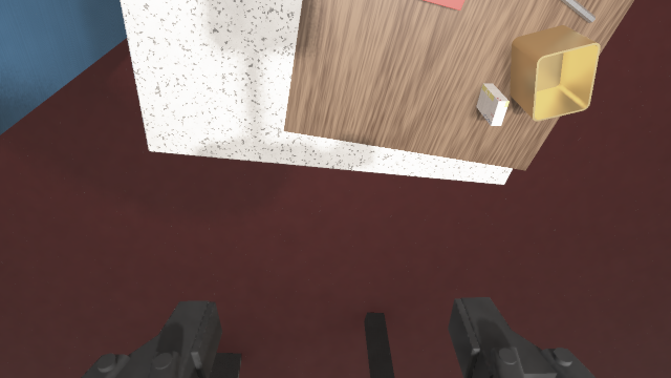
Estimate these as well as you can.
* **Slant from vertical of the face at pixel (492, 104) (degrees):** 1 deg
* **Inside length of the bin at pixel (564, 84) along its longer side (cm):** 7 centimeters
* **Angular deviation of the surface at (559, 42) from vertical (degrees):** 0 deg
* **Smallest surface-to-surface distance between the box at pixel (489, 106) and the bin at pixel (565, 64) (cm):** 2 centimeters
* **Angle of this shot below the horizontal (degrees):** 52 deg
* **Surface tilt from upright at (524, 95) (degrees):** 0 deg
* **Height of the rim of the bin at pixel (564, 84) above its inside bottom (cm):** 6 centimeters
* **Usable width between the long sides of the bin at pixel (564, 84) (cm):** 6 centimeters
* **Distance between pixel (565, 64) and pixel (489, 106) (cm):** 10 centimeters
